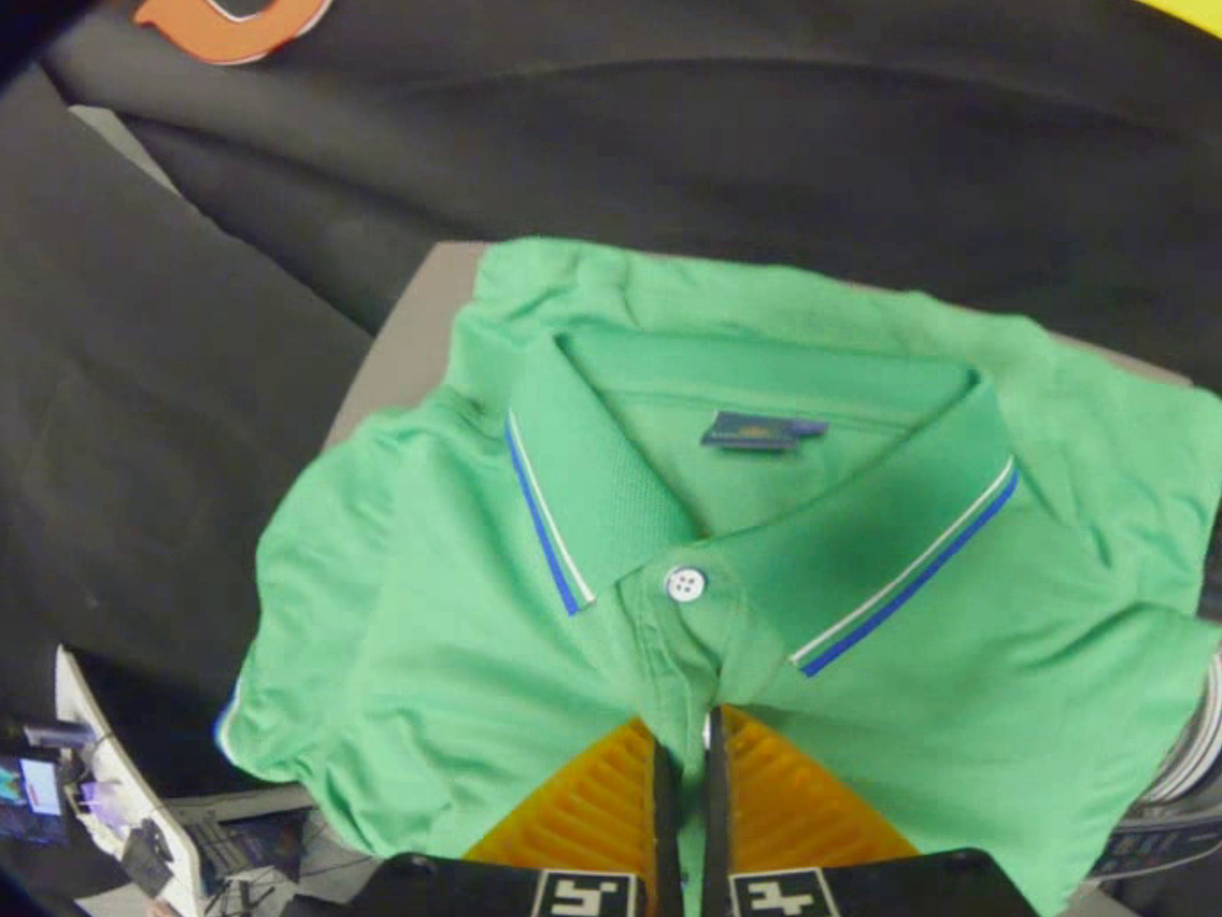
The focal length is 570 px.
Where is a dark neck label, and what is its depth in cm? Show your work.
Pixel: (764, 430)
Opposite edges: (710, 429), (816, 438)
Span in the image = √((816 − 710)² + (438 − 429)²) = 106 px
Real span ≈ 3.4 cm
Depth = focal length × real span ÷ span in the image = 570 × 3.4 ÷ 106 = 18.3 cm
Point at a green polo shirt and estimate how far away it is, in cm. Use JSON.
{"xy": [753, 590], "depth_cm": 16.0}
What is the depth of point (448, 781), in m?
0.147
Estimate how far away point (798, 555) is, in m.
0.162
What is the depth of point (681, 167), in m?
0.519
